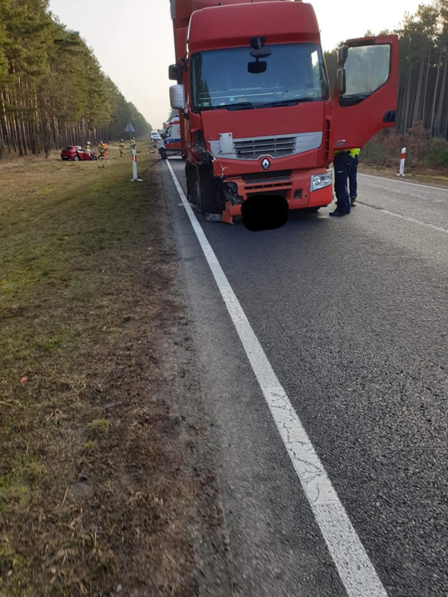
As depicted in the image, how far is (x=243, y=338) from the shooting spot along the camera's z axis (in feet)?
11.6

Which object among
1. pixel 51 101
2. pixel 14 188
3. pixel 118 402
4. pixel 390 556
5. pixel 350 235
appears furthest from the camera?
pixel 51 101

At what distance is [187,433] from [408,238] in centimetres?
535

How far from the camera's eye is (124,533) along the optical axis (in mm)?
1798

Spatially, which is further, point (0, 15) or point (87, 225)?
point (0, 15)

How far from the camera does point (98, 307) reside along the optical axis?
4305 millimetres

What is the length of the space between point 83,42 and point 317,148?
6351 cm

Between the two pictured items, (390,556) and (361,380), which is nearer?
(390,556)

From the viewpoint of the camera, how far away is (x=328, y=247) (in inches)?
245

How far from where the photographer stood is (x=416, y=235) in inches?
265

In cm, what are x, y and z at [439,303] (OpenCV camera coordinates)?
(202, 5, 405)

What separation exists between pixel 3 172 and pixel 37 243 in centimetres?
2309

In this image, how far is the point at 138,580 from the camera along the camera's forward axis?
160cm

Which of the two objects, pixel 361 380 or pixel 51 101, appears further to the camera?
pixel 51 101

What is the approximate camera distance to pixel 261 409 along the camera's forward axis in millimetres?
2604

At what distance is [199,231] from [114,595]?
6.55m

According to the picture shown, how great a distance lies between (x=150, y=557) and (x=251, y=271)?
12.8 feet

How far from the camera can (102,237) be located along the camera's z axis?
7.52 meters

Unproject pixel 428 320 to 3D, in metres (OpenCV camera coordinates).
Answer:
(1.77, 0.19, 3.72)

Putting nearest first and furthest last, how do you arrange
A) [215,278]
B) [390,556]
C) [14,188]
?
1. [390,556]
2. [215,278]
3. [14,188]

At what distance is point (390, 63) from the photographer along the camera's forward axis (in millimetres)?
6871

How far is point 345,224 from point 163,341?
207 inches

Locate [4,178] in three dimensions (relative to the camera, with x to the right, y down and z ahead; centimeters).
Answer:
(-1141, -622, 2244)
